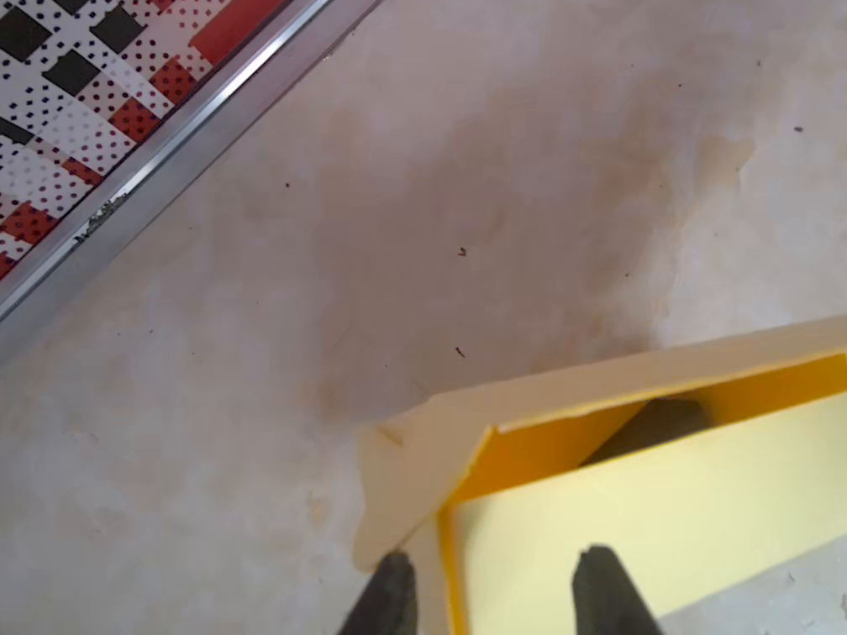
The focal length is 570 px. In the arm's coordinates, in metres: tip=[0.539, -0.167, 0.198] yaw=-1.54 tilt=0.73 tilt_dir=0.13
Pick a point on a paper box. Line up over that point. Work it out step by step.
Paper box: pixel (705, 508)
Going straight down, the gripper lands at: (524, 481)
Gap right in the picture ≈ 0.050 m
Gap up in the picture ≈ 0.004 m
Picture right, in the arm's axes = (cos(yaw), sin(yaw)) = (cos(-1.54), sin(-1.54)) = (0.031, -1.000)
Picture up, in the arm's axes = (-sin(yaw), cos(yaw)) = (1.000, 0.031)
Move = gap right × picture right + gap up × picture up = 0.050 × (0.031, -1.000) + 0.004 × (1.000, 0.031) = (0.006, -0.050) m
Target = tip + move = (0.539, -0.167) + (0.006, -0.050) = (0.545, -0.217) m
Length of the move = √(0.006² + (-0.050)²) = 0.050 m
Lined up before moving (within 0.02 m)? 0.050 ≥ 0.02, so no
